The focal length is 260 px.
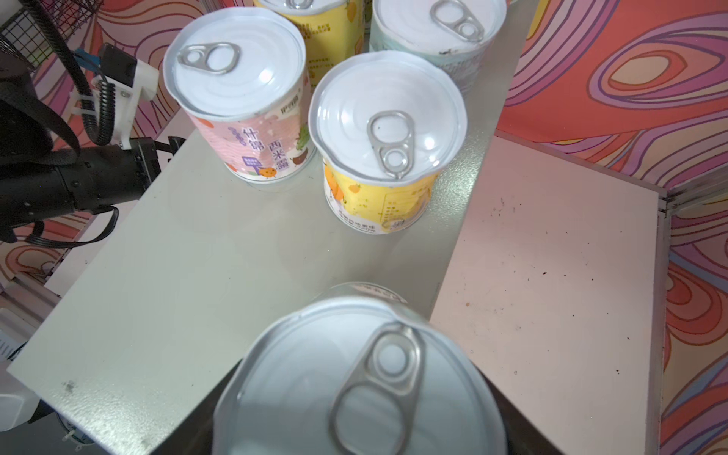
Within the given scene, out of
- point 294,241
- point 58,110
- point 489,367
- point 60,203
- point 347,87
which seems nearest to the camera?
point 347,87

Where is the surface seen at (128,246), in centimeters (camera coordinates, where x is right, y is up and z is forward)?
(-14.7, -1.3, 17.0)

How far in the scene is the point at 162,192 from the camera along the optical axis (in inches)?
7.18

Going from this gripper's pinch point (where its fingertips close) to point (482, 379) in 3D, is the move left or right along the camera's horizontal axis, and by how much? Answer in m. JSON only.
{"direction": "right", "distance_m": 0.040}

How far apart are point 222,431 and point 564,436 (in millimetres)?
589

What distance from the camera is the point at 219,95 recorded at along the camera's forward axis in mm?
132

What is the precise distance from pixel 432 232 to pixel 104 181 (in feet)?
1.02

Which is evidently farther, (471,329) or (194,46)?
(471,329)

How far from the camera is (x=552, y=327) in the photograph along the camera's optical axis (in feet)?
1.55

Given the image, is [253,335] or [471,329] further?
[471,329]

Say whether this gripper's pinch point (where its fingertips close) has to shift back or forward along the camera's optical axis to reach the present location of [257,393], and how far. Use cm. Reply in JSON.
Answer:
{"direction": "back", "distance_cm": 2.0}

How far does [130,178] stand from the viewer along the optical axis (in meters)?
0.27

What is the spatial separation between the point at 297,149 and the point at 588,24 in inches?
22.18

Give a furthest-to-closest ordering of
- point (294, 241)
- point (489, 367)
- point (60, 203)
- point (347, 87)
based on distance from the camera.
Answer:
point (489, 367)
point (60, 203)
point (294, 241)
point (347, 87)

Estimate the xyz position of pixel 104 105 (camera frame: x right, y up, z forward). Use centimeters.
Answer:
(-22.1, 10.3, 23.0)

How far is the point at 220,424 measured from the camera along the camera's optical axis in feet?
0.22

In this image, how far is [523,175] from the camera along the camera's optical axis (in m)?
0.57

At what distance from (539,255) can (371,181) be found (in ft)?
1.82

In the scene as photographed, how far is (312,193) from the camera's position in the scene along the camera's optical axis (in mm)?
179

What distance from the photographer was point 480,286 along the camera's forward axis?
0.50 metres

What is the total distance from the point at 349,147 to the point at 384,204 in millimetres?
31

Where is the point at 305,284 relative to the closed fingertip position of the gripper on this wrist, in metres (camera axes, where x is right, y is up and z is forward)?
(-0.026, 0.017, 0.065)

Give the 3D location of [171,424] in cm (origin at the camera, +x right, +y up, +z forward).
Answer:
(-9.6, -10.0, 13.7)

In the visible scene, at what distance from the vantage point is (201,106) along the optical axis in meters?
0.13

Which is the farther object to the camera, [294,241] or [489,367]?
[489,367]

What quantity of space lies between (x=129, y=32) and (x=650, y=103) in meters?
1.05

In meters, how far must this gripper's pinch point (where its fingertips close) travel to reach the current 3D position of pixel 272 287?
0.08
